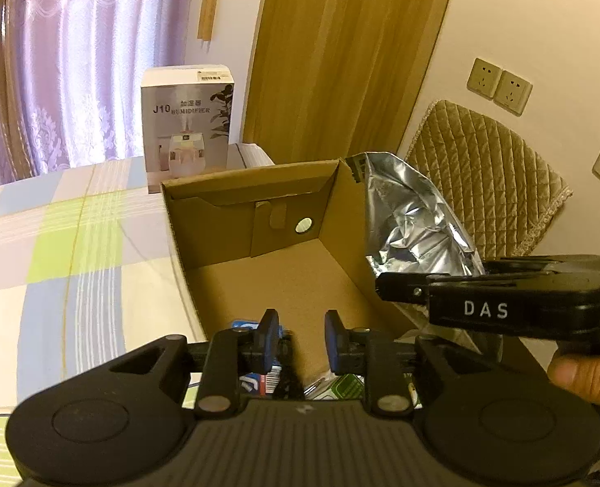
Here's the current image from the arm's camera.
Question: Estimate the distance from the camera to the open cardboard box at 269,244. Roughly is fine. Answer in a sentence.
Answer: The depth of the open cardboard box at 269,244 is 16 inches.

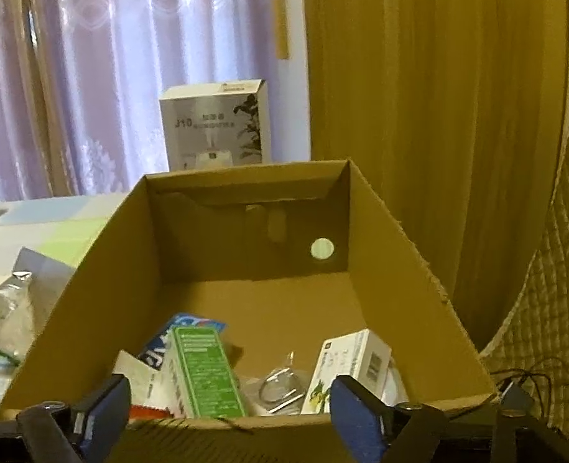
Question: Estimate the distance from the camera to the green-and-white medicine box at 207,371. Roughly is fine. Answer in a sentence.
Answer: The depth of the green-and-white medicine box at 207,371 is 10 inches.

